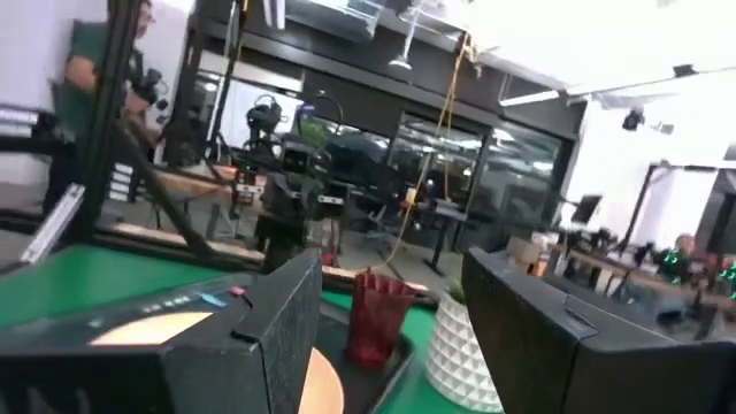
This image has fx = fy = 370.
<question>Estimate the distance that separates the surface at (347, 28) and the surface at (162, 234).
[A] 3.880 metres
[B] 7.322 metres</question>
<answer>A</answer>
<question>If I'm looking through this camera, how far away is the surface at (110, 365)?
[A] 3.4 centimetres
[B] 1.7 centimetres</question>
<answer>A</answer>
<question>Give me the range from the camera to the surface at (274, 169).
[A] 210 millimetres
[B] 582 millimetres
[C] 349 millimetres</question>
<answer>B</answer>
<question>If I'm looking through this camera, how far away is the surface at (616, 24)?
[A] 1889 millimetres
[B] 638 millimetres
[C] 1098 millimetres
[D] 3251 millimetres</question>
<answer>D</answer>
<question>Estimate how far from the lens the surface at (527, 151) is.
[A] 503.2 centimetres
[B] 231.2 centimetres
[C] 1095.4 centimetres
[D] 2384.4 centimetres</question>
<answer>A</answer>
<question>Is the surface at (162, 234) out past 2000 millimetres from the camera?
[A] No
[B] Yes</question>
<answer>A</answer>
